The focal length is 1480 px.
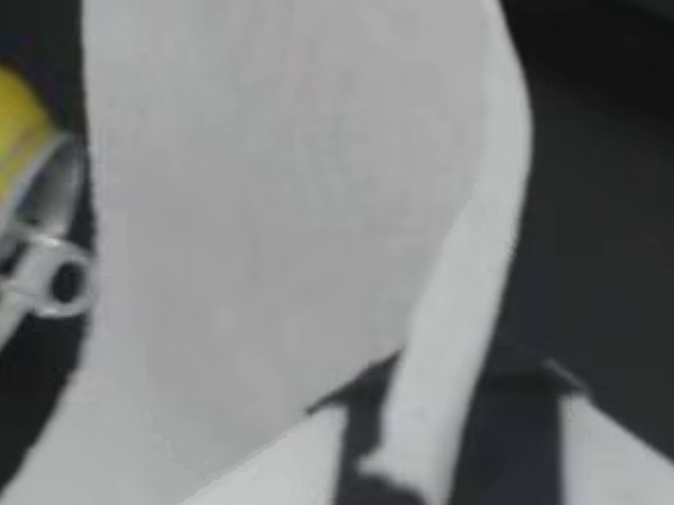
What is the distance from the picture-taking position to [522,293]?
1.177 ft

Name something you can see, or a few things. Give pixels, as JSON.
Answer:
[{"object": "sheet", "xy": [281, 114]}]

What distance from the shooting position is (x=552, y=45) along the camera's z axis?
0.412 meters

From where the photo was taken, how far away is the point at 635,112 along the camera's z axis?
40.2 cm

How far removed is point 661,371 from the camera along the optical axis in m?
0.352

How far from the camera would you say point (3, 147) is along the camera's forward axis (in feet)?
0.933

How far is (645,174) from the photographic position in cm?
39.0
